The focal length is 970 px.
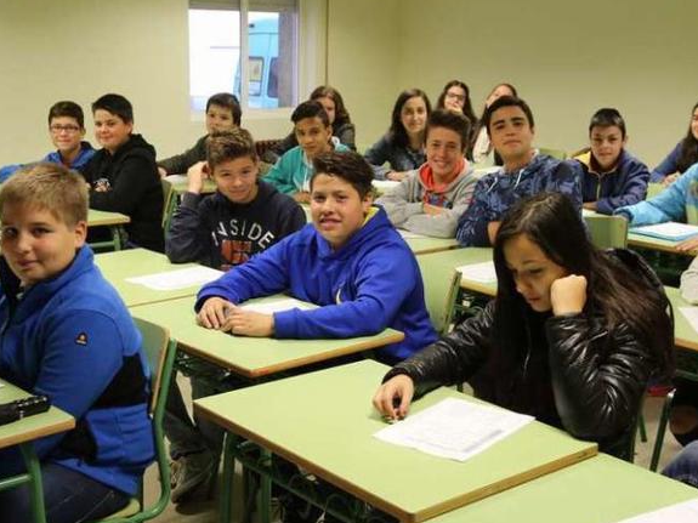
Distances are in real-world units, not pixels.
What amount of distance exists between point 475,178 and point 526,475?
9.74ft

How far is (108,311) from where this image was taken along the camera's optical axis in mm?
2208

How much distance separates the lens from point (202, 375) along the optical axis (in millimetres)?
2839

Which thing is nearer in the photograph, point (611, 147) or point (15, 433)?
point (15, 433)

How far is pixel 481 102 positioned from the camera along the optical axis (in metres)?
9.70

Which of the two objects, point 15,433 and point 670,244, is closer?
point 15,433

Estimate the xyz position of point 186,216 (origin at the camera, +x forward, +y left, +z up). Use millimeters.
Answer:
(3885, 641, 177)

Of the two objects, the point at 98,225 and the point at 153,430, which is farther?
the point at 98,225

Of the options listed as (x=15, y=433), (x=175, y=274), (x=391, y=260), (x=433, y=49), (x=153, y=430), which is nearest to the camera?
(x=15, y=433)

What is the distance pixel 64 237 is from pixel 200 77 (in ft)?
22.8

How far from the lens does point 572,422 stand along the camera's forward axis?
202 centimetres

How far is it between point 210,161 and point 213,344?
3.71 feet

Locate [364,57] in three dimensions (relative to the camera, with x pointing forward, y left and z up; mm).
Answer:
(10004, -163, 2089)

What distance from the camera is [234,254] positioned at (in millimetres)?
3887

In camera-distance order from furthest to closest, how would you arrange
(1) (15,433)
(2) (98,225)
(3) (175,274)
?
(2) (98,225) > (3) (175,274) > (1) (15,433)

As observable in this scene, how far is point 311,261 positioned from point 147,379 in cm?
99

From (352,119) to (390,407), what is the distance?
8072 mm

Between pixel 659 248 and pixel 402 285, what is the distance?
186cm

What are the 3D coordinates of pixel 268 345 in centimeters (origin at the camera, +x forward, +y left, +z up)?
(276, 22, -24)

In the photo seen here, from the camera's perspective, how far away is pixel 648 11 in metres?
8.13

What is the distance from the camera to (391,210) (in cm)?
476

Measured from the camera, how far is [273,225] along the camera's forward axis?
3.82m

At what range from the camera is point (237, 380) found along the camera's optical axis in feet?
9.21
